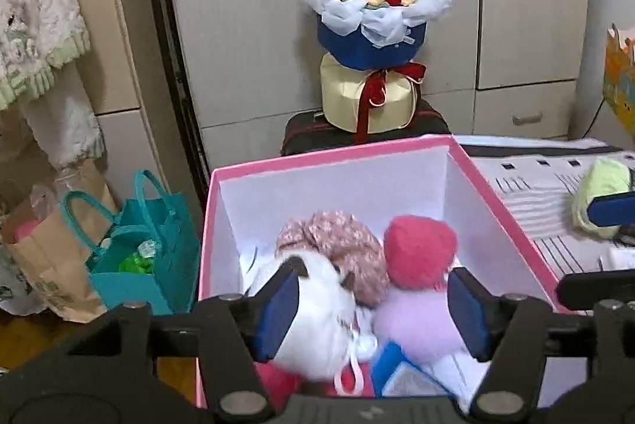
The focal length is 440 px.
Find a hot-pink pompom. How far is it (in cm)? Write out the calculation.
Location: (420, 250)
Edges: (420, 216), (420, 290)
Size in the image = 290 - 216 = 74 px
Actual size ≈ 5.6 cm
Distance from the camera = focal length * actual size / size in the image = 440 * 5.6 / 74 = 33.3 cm
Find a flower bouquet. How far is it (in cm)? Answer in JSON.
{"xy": [373, 36], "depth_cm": 68.7}
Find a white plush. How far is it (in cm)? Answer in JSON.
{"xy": [320, 317], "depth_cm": 25.8}
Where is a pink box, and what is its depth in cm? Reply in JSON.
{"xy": [332, 160], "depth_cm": 36.0}
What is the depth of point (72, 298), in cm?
85.2
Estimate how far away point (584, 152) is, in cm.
59.9
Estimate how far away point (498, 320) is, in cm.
11.0
